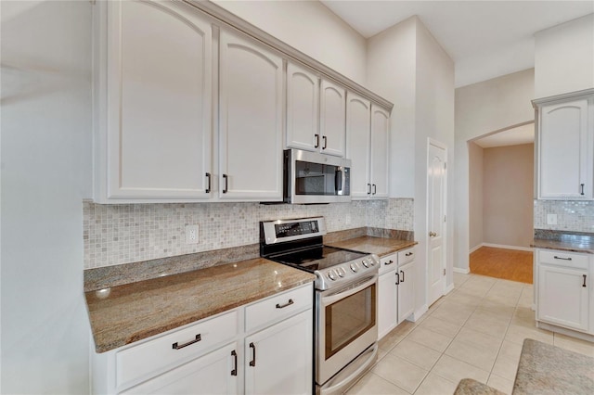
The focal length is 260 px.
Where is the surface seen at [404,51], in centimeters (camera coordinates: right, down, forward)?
(126, -172, 304)

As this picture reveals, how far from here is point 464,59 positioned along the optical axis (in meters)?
3.90

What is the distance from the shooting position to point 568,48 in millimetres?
2959

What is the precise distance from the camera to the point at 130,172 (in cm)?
124

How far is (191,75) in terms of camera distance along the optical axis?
4.71ft

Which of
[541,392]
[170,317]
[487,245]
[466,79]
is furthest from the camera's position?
[487,245]

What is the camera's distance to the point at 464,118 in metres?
4.69

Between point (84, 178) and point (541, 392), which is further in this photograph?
point (84, 178)

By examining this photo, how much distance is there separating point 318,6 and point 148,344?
322 centimetres

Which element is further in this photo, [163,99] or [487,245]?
[487,245]

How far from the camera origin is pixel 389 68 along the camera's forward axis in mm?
3188

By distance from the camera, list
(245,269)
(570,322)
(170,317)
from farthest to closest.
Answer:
(570,322) > (245,269) > (170,317)

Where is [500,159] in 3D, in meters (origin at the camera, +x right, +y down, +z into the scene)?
(5.53, -1.05, 7.03)

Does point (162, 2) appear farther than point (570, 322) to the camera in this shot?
No

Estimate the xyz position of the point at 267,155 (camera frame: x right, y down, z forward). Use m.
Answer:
(-0.21, -0.30, 1.83)

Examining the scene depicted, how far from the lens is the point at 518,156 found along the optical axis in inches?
265

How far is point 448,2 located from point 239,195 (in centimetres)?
304

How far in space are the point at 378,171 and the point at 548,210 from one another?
222 centimetres

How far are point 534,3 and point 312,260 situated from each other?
352 cm

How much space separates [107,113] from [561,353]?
1.96 meters

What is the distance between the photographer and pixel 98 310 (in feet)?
3.82

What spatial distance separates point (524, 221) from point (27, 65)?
902 centimetres

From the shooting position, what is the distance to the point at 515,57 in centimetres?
378
